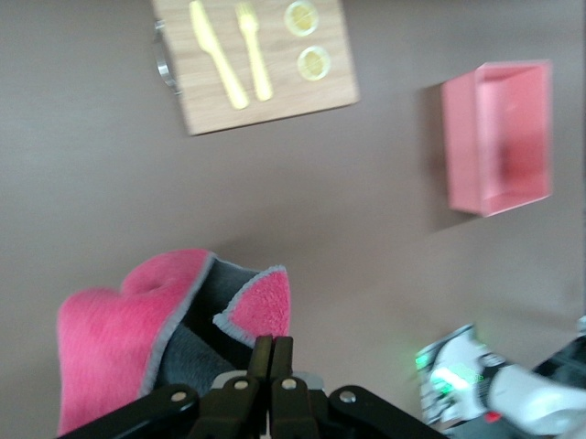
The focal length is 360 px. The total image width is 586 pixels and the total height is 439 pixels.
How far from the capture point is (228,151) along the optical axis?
61.7cm

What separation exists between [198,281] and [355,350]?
672mm

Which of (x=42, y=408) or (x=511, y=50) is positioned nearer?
(x=42, y=408)

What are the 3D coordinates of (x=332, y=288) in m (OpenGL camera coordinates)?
(0.078, -0.137, -0.745)

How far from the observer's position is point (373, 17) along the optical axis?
0.72 metres

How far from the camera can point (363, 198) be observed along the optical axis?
2.482ft

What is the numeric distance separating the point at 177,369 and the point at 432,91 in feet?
2.74

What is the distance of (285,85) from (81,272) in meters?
0.46

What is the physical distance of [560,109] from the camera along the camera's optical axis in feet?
3.43

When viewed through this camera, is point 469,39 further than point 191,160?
Yes

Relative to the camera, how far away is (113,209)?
54.8cm

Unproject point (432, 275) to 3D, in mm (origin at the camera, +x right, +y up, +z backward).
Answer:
(338, -130, -875)

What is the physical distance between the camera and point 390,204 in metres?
0.79

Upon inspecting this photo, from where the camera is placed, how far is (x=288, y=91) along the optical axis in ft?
2.13

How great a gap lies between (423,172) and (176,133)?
0.55 metres

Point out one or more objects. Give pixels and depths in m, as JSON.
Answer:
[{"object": "cloth", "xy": [138, 320], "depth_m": 0.171}]

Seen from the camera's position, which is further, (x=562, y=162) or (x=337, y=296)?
(x=562, y=162)

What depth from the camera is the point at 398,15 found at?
0.75m
